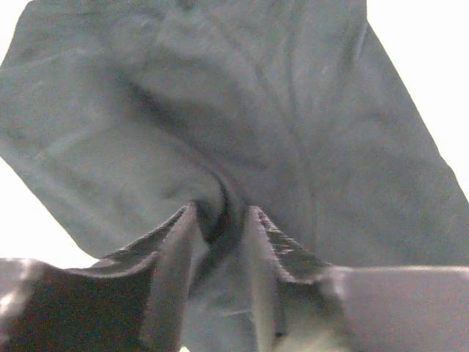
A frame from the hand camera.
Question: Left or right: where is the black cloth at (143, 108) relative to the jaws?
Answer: left

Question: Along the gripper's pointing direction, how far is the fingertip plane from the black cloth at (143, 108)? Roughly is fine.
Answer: 7 cm

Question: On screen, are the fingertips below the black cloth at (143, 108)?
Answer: yes

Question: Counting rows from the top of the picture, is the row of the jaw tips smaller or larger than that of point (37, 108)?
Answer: larger

